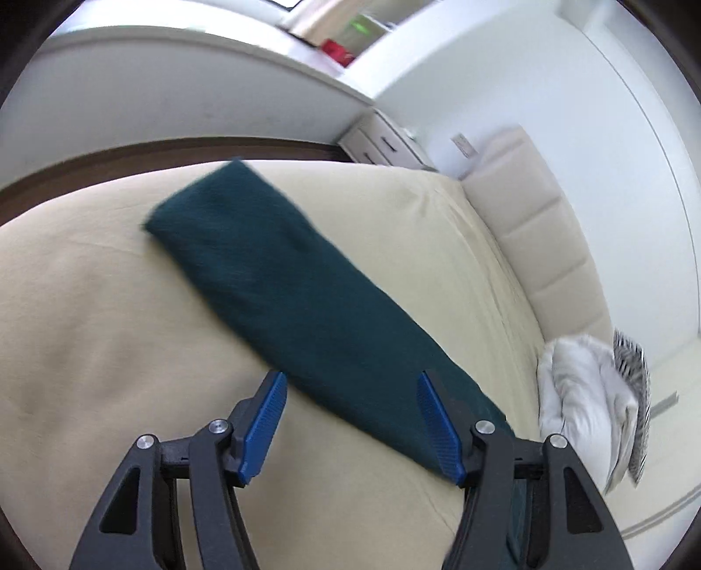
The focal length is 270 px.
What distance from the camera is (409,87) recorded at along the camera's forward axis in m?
1.26

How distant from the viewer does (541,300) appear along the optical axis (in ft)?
4.75

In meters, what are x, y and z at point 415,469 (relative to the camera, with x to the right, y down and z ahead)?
(0.049, 0.122, 0.168)

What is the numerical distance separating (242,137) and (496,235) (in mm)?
1510

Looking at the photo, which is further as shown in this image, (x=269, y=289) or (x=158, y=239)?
(x=269, y=289)

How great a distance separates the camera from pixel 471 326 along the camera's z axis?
1.272 feet

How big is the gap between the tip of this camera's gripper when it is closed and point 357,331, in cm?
6.1

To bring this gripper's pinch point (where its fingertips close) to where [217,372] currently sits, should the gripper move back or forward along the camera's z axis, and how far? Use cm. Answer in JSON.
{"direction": "back", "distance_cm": 1.9}

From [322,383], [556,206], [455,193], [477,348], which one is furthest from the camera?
[556,206]

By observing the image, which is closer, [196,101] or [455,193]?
[196,101]

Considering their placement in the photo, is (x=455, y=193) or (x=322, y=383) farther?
(x=455, y=193)

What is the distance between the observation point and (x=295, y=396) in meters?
0.14

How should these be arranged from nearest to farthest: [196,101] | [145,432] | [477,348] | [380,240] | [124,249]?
[145,432] < [124,249] < [380,240] < [477,348] < [196,101]

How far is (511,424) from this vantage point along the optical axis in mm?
370

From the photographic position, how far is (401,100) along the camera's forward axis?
1354 millimetres

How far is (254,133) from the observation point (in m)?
1.00

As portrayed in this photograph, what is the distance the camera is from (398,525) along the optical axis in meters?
0.13

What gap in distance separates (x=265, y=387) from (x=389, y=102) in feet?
5.96

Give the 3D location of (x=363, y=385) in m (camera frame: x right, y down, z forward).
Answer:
(0.010, 0.053, 0.170)

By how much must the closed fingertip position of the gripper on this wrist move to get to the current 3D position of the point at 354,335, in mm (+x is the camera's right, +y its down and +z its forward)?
(4, -12, 54)

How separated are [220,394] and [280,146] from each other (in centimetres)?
142.0

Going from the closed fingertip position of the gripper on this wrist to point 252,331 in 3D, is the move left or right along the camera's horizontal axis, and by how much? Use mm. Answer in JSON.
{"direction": "left", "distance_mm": 49}

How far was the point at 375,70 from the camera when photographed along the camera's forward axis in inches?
46.62

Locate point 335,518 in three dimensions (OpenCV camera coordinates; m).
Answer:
(-0.007, 0.115, 0.112)

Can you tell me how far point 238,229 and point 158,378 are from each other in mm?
101

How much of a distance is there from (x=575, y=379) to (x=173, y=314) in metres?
0.99

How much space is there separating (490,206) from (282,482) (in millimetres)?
1747
